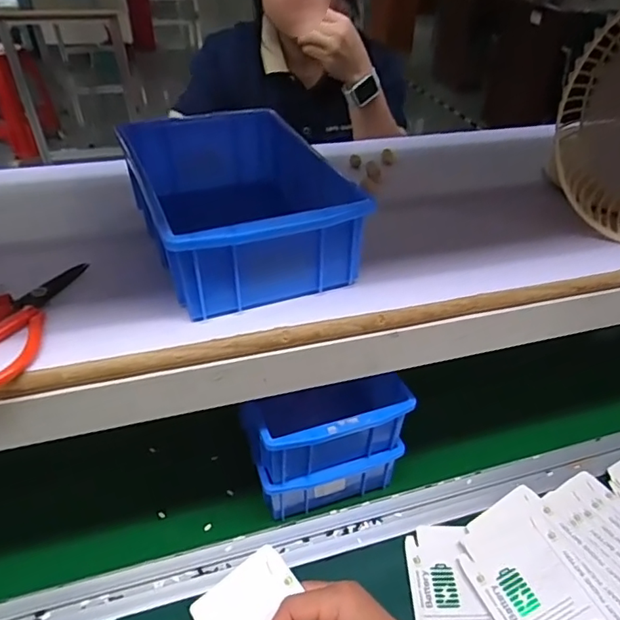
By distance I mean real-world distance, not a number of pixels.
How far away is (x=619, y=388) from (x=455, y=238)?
748mm

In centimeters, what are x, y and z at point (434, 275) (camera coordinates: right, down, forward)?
(13.9, -3.5, 58.1)

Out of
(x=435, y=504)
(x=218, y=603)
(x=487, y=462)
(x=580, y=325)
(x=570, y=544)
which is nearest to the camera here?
(x=218, y=603)

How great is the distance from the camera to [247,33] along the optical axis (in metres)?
0.964

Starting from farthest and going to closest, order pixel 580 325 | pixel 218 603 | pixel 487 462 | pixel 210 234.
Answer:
pixel 487 462 → pixel 580 325 → pixel 218 603 → pixel 210 234

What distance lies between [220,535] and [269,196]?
306mm

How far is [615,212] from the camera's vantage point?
45.8 centimetres

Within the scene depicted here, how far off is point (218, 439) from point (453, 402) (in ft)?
3.063

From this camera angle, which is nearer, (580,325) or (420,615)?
(420,615)

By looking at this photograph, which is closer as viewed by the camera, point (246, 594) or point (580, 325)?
point (246, 594)

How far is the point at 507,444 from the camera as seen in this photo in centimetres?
127.6

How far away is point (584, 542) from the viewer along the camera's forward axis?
0.426m

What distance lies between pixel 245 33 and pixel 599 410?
1.022m

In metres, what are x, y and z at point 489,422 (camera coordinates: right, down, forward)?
(0.464, 0.293, 1.299)

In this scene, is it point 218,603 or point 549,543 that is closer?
point 218,603

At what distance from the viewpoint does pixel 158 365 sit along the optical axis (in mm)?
320

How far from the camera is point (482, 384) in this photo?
1299 millimetres

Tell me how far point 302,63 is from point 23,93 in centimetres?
189.6

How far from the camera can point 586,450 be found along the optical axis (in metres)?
0.533

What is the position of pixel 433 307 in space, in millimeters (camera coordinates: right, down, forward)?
(86, 0, 362)

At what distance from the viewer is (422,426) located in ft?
4.491

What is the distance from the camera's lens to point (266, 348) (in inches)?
13.24

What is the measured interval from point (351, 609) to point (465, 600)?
0.125 metres
